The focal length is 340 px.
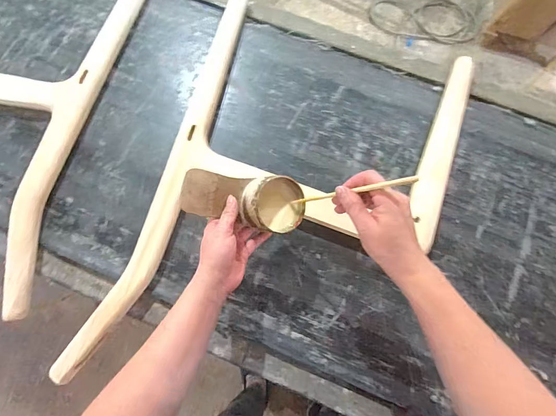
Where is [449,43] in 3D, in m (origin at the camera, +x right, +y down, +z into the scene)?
(0.793, -0.768, 1.527)

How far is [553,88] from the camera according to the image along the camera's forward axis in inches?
61.92

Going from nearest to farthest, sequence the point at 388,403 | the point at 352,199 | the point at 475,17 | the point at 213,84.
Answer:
the point at 352,199, the point at 388,403, the point at 213,84, the point at 475,17

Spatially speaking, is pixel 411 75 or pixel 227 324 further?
pixel 411 75

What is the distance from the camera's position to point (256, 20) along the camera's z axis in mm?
711

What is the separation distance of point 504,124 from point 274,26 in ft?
1.679

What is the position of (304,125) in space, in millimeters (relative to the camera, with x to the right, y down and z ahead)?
(52, -164, 657)

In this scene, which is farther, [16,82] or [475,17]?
[475,17]

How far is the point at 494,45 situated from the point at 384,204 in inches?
64.78

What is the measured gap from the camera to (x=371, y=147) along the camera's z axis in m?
0.653

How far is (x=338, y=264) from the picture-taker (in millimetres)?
597

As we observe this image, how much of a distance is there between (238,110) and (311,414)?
1.042 meters

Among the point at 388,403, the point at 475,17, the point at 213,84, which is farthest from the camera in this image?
the point at 475,17

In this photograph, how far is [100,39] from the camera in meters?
0.648

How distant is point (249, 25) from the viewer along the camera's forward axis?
700 millimetres

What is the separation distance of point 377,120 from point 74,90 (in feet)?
1.919

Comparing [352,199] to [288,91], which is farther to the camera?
[288,91]

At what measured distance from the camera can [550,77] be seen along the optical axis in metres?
1.574

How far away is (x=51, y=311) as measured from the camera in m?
1.178

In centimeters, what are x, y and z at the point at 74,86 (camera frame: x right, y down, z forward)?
(-38.5, -23.2, 61.7)

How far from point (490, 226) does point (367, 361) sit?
32.5 centimetres

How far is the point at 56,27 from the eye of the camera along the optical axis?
0.673 meters

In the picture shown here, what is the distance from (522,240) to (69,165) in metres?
0.828
